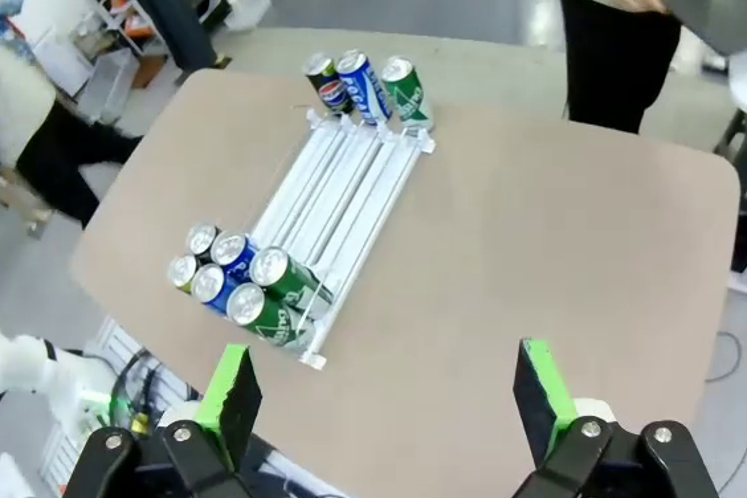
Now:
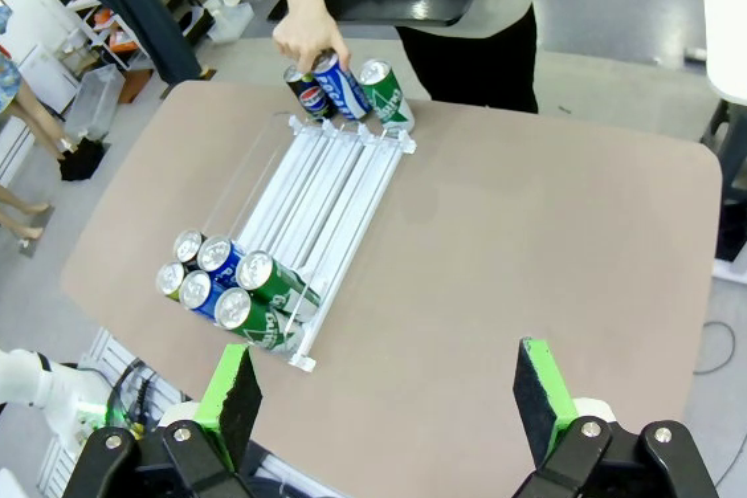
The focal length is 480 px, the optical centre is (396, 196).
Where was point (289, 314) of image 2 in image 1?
[302, 311]
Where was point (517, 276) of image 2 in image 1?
[533, 282]
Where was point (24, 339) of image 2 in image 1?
[29, 324]
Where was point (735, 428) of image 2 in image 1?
[737, 440]
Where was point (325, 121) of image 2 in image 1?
[343, 116]
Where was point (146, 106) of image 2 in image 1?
[160, 92]
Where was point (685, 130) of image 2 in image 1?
[699, 138]
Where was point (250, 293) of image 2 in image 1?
[264, 289]
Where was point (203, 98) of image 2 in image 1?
[219, 88]
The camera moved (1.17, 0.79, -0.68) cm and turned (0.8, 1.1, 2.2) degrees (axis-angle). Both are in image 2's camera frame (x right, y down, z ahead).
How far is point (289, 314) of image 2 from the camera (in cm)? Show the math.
Same point in image 1: (302, 311)
Lens distortion: small
With the camera's turn undone = (302, 311) rotated by (-0.8, -1.1, -2.2) degrees = (297, 322)
Parallax in x = 297 - 289 = 8 px, too small to triangulate
Estimated depth ~ 60.1 cm
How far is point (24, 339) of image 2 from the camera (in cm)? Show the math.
Same point in image 1: (29, 324)
Lens distortion: too large to triangulate
Estimated depth ~ 218.1 cm
